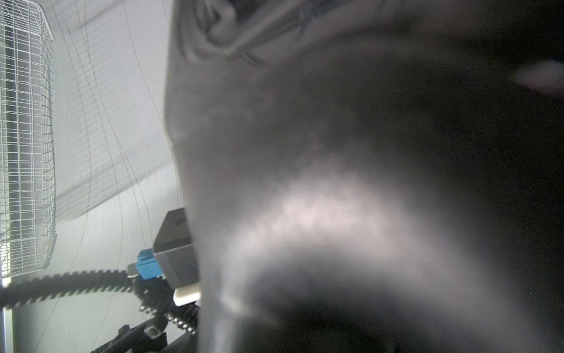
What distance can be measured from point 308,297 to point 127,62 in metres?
0.579

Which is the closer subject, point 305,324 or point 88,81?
point 305,324

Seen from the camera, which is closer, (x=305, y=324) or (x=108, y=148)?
(x=305, y=324)

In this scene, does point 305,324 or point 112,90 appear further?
point 112,90

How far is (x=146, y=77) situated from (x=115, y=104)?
92 mm

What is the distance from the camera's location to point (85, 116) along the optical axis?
0.437 m

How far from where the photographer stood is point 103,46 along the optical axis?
41.8 centimetres

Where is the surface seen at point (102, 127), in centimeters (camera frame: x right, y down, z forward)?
(-41.1, -10.2, 45.1)

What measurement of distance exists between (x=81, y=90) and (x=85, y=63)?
0.175ft

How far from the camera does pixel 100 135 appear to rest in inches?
17.83

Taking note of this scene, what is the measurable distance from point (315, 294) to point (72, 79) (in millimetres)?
612

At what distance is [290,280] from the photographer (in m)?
0.076

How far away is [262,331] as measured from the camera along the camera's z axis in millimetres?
69

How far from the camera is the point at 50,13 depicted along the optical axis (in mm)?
376

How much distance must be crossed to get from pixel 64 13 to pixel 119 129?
0.211 metres

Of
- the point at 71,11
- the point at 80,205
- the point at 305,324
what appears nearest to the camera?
the point at 305,324

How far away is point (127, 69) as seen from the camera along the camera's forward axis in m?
0.441

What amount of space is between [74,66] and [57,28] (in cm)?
6.1

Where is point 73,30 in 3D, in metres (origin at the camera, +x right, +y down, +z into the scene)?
(-0.416, -0.268, 0.392)

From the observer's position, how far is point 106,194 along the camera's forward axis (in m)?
0.480

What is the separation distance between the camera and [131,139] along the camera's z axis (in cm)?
47.1

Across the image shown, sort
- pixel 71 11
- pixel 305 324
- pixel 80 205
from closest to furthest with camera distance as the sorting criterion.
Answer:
1. pixel 305 324
2. pixel 71 11
3. pixel 80 205

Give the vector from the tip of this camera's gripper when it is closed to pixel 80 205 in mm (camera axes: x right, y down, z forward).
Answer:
(-479, 16, 371)

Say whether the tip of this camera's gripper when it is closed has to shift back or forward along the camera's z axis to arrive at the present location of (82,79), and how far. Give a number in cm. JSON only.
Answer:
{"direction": "forward", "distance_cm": 32.6}

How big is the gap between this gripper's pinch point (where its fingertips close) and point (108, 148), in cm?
56.1

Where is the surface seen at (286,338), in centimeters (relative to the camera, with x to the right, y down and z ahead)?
(0.1, 4.8, 6.3)
